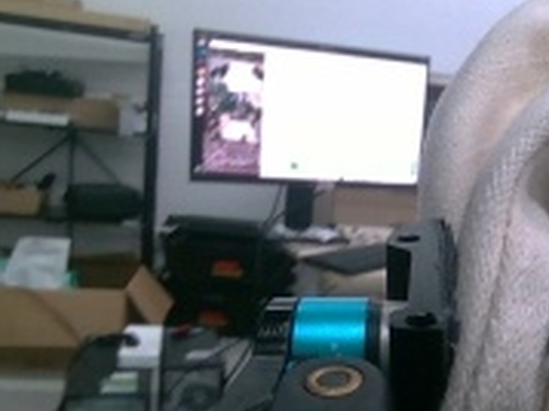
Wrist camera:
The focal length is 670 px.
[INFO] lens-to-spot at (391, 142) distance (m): 1.82
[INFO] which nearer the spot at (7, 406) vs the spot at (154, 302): spot at (7, 406)
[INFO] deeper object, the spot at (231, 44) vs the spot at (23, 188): spot at (23, 188)
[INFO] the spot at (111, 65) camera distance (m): 3.14
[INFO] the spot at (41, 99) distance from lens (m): 2.99
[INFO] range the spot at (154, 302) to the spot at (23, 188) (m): 0.75
